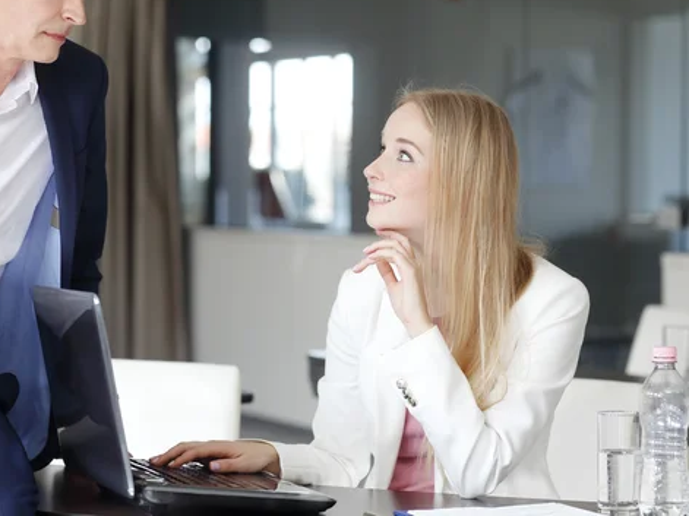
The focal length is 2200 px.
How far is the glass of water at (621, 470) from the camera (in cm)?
288.4
